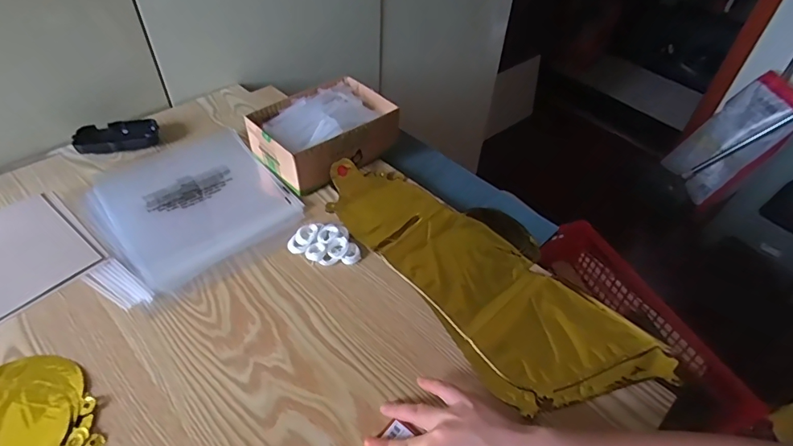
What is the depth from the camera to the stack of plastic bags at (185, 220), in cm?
61.5
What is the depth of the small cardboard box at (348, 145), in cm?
66.8
